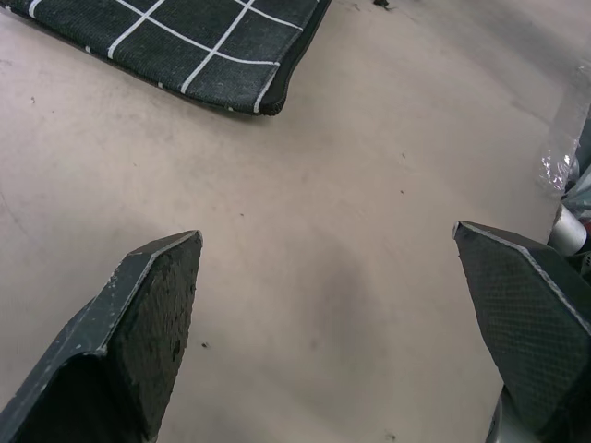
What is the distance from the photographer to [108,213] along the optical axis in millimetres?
120

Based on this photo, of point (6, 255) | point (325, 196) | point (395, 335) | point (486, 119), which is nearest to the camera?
point (6, 255)

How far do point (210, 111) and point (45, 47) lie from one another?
0.067 m

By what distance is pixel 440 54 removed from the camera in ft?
0.841

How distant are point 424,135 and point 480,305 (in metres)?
0.140

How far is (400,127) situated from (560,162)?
0.381 feet

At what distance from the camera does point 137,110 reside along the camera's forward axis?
14.3cm

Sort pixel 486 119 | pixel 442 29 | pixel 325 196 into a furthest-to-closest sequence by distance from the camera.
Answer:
1. pixel 442 29
2. pixel 486 119
3. pixel 325 196

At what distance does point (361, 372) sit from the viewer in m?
0.125

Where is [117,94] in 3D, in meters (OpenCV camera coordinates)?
(-0.071, -0.051, 0.143)

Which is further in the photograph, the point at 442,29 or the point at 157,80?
the point at 442,29

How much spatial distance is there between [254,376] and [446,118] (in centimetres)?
18.8

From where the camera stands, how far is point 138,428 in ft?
0.209

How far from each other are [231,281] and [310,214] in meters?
0.045

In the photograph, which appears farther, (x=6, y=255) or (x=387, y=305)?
(x=387, y=305)

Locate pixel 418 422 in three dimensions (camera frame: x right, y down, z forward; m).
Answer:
(0.042, 0.069, 0.124)

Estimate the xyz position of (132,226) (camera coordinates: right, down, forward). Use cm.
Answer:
(-5.5, 0.1, 12.0)

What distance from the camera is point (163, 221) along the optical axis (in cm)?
12.5

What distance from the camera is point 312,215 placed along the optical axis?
15.0cm

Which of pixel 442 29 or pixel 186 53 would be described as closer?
pixel 186 53

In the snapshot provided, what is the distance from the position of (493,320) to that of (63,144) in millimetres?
141

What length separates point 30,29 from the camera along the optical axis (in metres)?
0.142

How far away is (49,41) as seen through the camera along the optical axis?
14.3 cm
